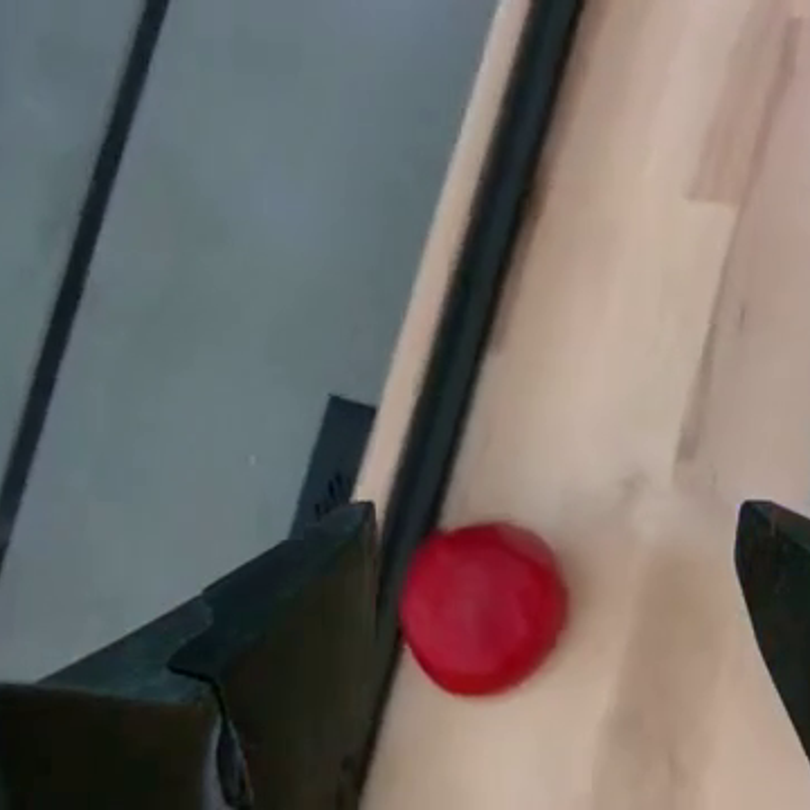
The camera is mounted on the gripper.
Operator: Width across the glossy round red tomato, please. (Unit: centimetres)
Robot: 6.3 centimetres
